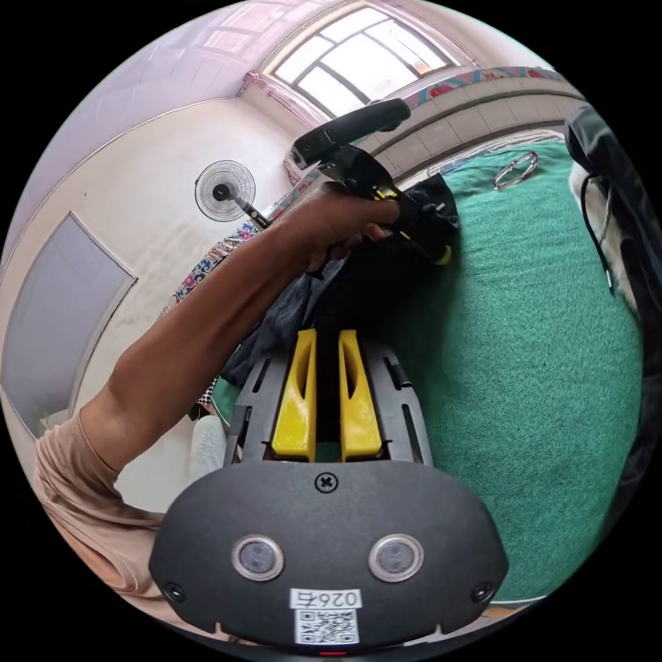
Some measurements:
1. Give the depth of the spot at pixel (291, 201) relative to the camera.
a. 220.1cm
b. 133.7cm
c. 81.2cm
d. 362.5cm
b.
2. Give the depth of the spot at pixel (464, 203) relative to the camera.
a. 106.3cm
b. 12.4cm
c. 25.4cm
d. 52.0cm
c.
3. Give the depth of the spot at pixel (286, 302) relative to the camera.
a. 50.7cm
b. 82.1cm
a.
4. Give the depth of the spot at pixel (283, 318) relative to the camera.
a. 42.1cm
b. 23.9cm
a.
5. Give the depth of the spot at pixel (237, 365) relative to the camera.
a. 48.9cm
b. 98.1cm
a.
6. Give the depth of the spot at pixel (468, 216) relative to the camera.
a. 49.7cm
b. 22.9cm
b.
